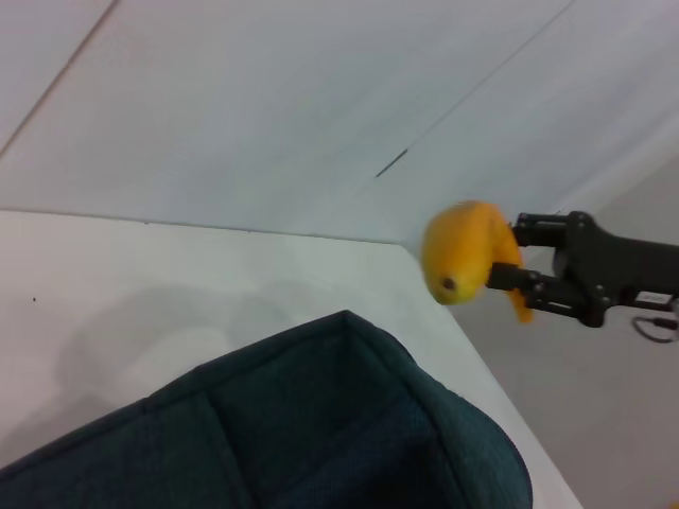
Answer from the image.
Comparing point (234, 56) and point (327, 112), the more distant object is point (327, 112).
Looking at point (97, 207) and point (601, 455), the camera sits closer to point (97, 207).
The distance from the camera to point (442, 376) is 0.755 m.
The range from the camera to point (585, 369) is 1.512 m.
The distance from the camera to point (360, 116) is 0.539 m.
